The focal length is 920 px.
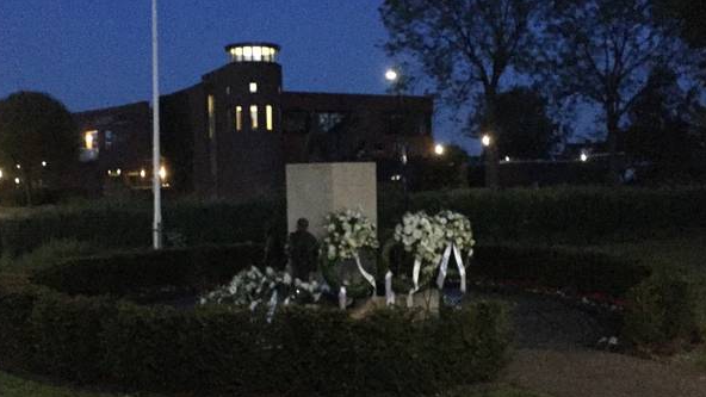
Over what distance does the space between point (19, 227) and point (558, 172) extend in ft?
144

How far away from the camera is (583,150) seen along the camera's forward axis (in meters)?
75.1

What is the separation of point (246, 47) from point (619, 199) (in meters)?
34.1

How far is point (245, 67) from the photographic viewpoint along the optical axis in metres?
56.1

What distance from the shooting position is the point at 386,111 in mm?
65720

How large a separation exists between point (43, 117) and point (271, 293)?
2257 inches

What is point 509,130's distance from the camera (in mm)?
58012

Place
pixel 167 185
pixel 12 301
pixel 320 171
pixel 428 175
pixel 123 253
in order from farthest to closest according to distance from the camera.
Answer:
pixel 167 185 > pixel 428 175 > pixel 123 253 > pixel 320 171 > pixel 12 301

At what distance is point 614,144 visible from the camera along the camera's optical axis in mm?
46975

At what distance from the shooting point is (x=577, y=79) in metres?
46.3

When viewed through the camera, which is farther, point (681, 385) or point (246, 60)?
point (246, 60)

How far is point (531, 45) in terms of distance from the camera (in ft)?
148

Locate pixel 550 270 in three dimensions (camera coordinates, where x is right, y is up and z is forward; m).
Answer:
(3.71, -1.35, 17.39)

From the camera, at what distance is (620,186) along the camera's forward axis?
33.0 metres

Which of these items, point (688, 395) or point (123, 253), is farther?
point (123, 253)

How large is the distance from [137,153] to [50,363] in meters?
61.0

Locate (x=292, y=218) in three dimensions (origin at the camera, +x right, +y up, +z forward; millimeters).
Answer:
(-872, -294, 13286)

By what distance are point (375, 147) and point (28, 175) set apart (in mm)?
26685

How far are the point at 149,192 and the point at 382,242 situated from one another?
40.8m

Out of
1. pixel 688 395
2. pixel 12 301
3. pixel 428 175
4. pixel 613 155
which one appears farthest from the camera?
pixel 428 175

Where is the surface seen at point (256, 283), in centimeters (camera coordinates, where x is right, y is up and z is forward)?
(-127, -112, 1209)

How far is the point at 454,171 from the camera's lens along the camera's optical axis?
56254 mm

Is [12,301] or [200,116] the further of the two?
[200,116]
